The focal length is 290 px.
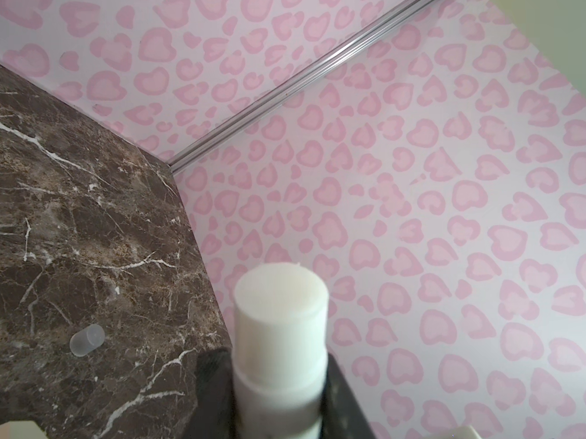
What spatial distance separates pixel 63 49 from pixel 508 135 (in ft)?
3.007

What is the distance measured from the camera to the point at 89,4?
1.403ft

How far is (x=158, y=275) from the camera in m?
0.530

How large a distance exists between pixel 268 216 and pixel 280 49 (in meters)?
0.391

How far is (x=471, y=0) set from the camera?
2.486ft

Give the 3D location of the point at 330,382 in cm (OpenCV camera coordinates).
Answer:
(0.9, 3.9, 8.0)

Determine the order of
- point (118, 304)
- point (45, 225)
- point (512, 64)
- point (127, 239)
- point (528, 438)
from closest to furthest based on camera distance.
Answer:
point (45, 225) < point (118, 304) < point (127, 239) < point (528, 438) < point (512, 64)

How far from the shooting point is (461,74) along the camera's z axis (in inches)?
29.01

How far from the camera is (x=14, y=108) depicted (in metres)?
0.390

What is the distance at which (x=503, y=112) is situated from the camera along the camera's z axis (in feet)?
2.320

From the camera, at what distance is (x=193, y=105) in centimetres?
70.3

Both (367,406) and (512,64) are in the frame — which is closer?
(367,406)

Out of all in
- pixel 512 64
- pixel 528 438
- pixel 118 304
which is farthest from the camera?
pixel 512 64

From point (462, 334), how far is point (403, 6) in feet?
2.486

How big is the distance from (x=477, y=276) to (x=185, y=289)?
614mm

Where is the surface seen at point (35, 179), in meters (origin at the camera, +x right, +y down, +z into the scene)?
(-0.347, -0.051, 0.374)

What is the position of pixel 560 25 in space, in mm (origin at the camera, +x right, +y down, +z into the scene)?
(598, -409, 675)

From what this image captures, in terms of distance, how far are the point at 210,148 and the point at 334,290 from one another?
496 millimetres

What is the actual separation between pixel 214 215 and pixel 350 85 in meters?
0.499

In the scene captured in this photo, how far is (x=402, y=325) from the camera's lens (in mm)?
674

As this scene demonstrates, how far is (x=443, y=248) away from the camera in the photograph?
0.685m

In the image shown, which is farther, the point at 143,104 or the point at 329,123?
the point at 329,123

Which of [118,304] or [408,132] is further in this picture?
[408,132]
